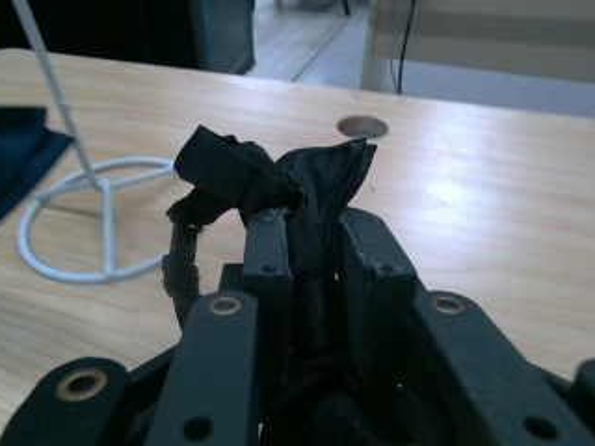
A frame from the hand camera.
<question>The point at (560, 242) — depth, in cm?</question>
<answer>Maybe 27.7 cm.</answer>
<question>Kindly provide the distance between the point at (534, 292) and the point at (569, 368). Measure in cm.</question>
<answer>4.8 cm or so.</answer>
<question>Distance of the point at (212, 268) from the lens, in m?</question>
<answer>It's 0.255 m away.</answer>
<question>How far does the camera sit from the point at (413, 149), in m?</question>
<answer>Roughly 0.363 m from the viewpoint.</answer>
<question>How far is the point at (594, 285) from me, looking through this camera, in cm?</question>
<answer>Looks like 25.0 cm.</answer>
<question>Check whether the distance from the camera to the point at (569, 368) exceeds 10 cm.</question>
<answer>yes</answer>
